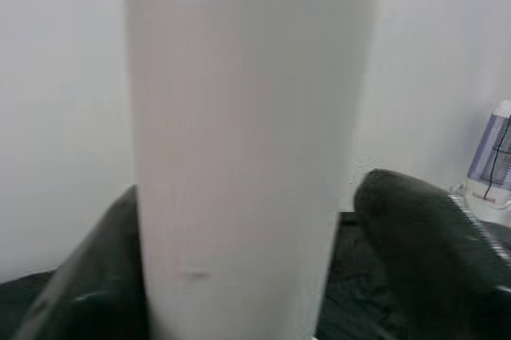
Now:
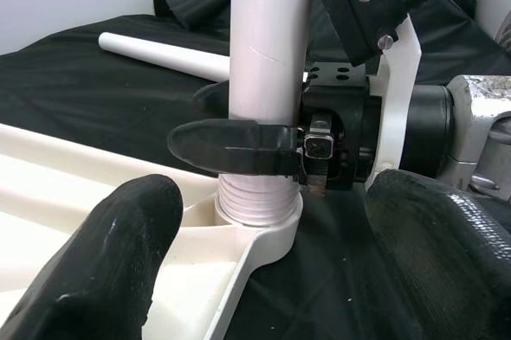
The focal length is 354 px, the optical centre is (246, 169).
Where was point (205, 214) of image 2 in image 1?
out of view
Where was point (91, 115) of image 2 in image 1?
out of view
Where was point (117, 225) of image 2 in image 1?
on the gripper
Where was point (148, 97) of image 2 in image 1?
out of view
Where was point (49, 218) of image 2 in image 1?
out of view
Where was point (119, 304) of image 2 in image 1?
on the gripper
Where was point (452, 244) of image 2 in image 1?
on the gripper
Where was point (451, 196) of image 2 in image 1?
on the gripper
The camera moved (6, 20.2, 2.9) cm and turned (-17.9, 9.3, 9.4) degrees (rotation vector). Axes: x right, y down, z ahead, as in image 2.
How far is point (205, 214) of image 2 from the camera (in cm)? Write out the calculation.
Same point in image 1: out of view, so can't triangulate
Depth ≈ 19.6 cm
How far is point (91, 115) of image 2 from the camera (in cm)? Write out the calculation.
Same point in image 1: out of view, so can't triangulate
Depth ≈ 33.3 cm
